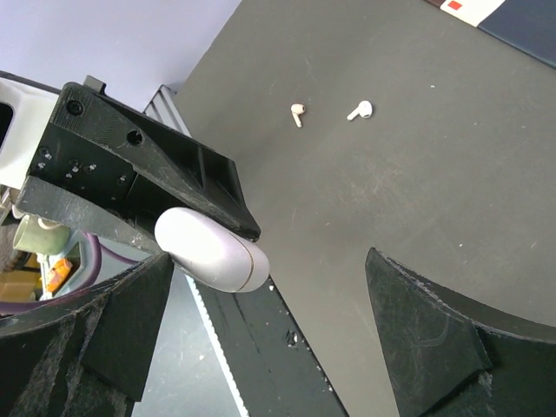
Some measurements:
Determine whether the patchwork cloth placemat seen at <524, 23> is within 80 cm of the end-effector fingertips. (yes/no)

yes

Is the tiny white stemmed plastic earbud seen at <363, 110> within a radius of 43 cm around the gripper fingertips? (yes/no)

yes

